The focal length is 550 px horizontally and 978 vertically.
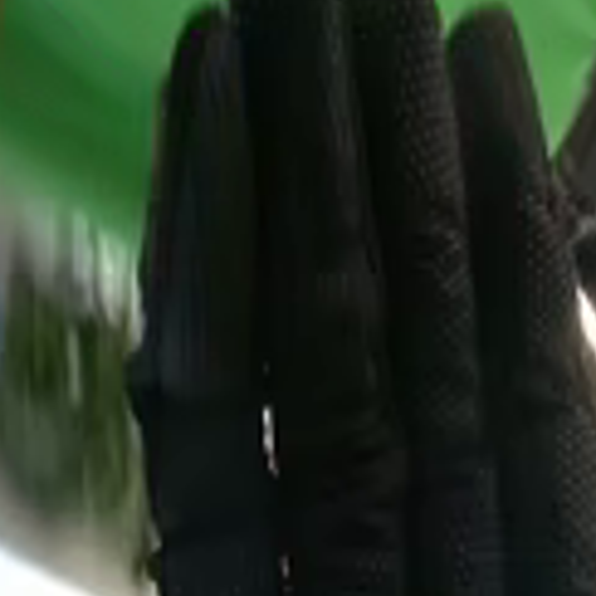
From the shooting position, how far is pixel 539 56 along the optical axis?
4.185 ft

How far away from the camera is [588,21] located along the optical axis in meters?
1.243

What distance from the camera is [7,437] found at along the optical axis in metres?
2.707

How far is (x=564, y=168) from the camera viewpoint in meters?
2.346

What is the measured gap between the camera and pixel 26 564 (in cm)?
262.9
